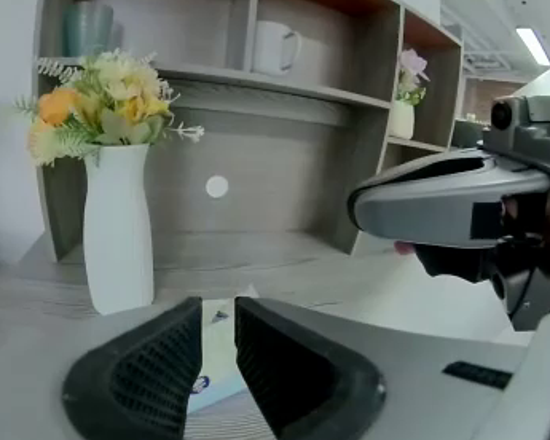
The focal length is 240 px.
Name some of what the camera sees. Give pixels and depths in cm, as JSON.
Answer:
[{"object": "white mug", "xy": [278, 45], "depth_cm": 32.8}, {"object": "shelf", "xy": [247, 15], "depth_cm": 27.6}]

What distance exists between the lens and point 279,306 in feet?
0.36

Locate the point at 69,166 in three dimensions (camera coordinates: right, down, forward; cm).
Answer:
(-37.5, -9.0, 33.3)

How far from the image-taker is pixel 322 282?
46.7cm

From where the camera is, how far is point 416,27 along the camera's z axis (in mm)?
439

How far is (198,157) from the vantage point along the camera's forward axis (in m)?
0.46

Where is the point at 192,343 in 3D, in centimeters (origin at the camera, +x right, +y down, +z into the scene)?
(-3.4, 5.6, 9.8)

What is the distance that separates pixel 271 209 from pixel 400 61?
1.404 ft

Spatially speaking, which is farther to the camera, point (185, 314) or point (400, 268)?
point (400, 268)

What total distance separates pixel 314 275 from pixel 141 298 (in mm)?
320

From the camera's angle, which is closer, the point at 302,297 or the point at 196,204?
the point at 302,297

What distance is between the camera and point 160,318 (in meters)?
0.09

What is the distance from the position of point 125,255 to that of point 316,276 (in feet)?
1.15

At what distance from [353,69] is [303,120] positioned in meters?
0.18

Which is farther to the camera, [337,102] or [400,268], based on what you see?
[400,268]

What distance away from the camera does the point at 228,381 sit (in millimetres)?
238

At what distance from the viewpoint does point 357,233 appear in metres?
0.56

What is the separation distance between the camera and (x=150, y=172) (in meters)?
0.44
